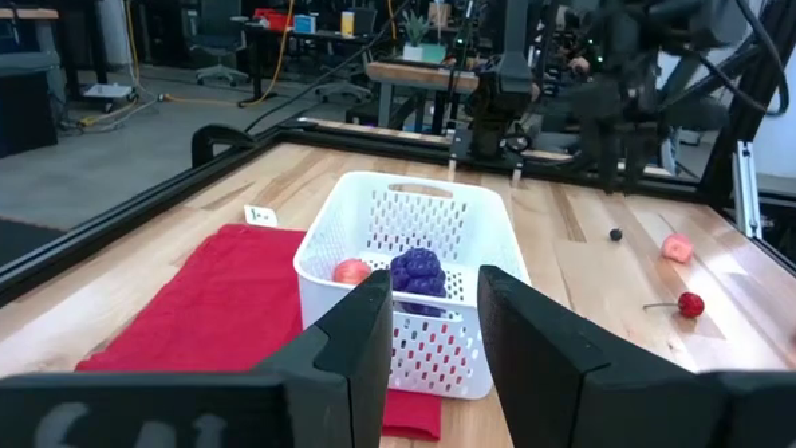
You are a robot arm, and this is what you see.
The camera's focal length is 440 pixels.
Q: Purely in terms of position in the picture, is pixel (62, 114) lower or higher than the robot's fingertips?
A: Pixel (62, 114) is higher in the picture.
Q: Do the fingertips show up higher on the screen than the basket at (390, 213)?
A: No.
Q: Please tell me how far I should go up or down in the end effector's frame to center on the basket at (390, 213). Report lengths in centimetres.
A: Shift 10.4 cm down.
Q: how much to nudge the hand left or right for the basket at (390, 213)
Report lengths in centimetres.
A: About 1.4 cm left.
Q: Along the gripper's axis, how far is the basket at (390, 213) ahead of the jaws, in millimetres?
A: Still 333 mm.
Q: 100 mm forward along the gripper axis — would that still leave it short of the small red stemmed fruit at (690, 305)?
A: Yes.
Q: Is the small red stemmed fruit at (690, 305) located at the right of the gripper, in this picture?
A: Yes.
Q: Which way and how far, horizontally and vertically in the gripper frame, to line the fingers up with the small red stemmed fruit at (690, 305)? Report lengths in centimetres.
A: Shift 28.1 cm right and 17.6 cm down.
